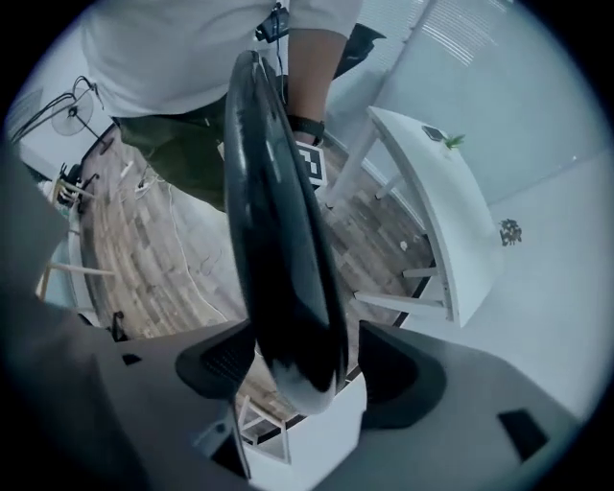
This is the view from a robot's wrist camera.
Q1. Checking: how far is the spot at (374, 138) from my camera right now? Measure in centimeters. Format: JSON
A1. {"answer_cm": 49.1}

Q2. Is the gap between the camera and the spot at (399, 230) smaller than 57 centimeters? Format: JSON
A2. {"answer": false}

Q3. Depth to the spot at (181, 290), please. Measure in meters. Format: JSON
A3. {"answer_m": 0.863}

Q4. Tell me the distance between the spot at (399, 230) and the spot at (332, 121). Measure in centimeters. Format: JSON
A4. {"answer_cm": 122.6}

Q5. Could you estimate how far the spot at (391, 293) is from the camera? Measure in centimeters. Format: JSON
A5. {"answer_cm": 107.2}

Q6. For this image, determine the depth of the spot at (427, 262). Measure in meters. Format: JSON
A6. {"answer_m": 1.185}

